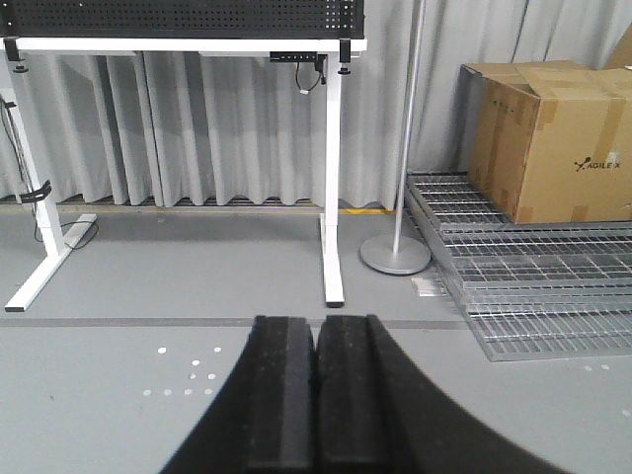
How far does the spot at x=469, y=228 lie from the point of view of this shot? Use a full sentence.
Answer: The picture puts the spot at x=469, y=228 at a depth of 1.78 meters.
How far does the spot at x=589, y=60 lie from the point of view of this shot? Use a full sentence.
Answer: The picture puts the spot at x=589, y=60 at a depth of 2.20 meters.
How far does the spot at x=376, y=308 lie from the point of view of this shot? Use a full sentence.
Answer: The picture puts the spot at x=376, y=308 at a depth of 1.66 meters.
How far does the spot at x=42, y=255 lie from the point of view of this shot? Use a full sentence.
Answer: The picture puts the spot at x=42, y=255 at a depth of 1.93 meters.
